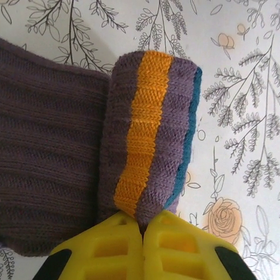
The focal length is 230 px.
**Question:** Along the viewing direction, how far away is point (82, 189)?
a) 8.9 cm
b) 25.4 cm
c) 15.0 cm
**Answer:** a) 8.9 cm

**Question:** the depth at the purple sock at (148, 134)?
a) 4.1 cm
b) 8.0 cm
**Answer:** b) 8.0 cm

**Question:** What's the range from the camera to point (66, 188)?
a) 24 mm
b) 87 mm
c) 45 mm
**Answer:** b) 87 mm

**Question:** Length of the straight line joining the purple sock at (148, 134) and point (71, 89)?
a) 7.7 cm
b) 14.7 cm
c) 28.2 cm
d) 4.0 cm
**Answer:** d) 4.0 cm

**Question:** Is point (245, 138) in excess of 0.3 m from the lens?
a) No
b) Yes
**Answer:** a) No

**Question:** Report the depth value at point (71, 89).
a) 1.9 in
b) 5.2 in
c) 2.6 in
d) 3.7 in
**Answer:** d) 3.7 in

